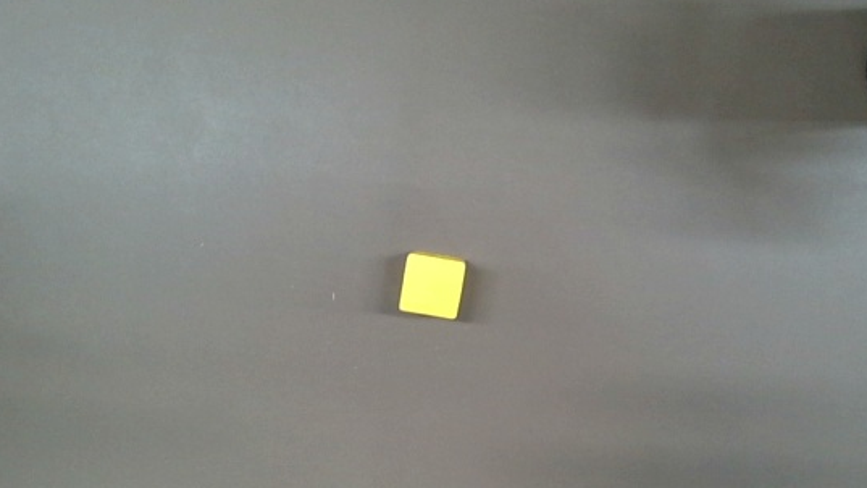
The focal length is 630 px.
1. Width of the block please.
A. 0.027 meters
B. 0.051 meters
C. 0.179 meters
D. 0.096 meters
B. 0.051 meters
